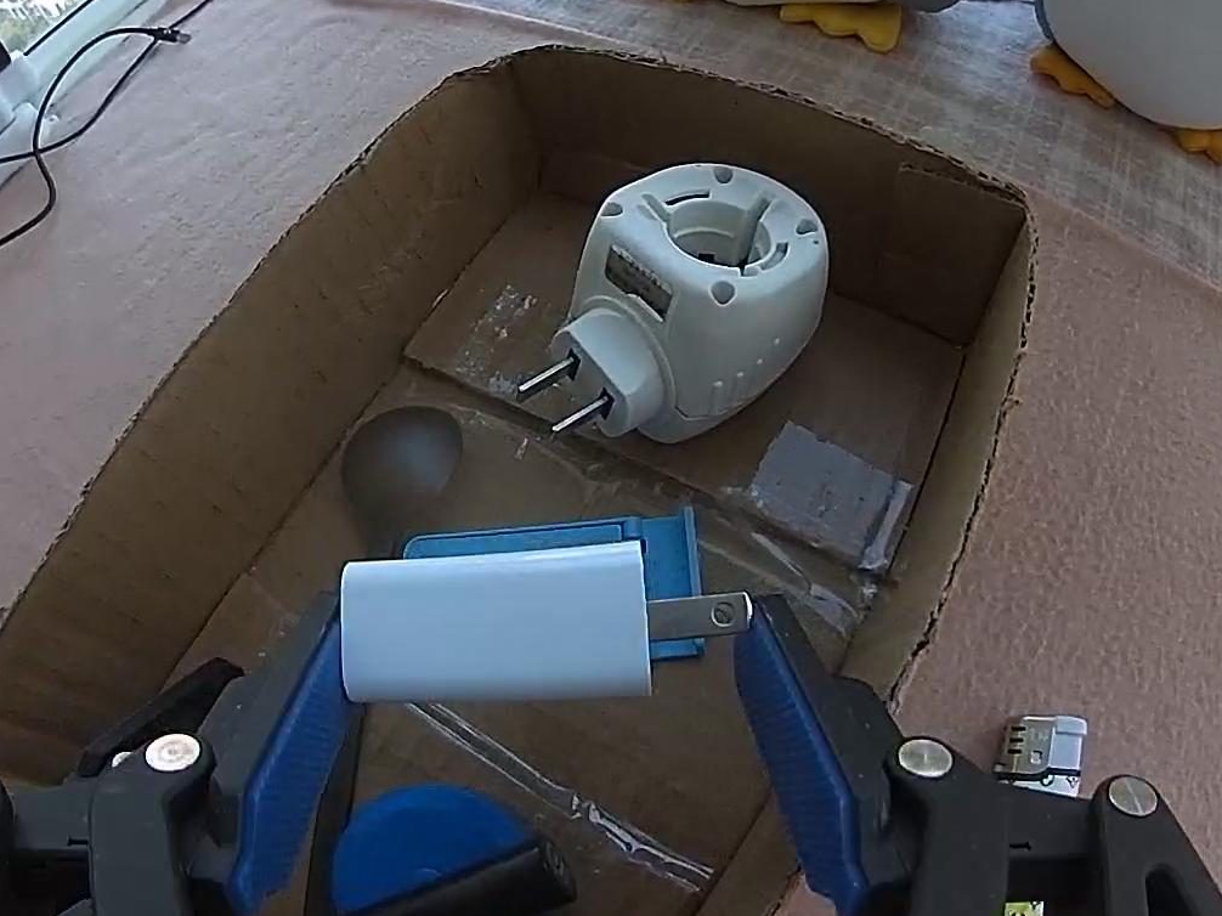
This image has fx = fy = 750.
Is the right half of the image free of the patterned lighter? No
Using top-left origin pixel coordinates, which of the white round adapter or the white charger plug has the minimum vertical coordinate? The white round adapter
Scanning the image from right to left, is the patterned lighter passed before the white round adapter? Yes
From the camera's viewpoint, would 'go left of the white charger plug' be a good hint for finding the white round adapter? No
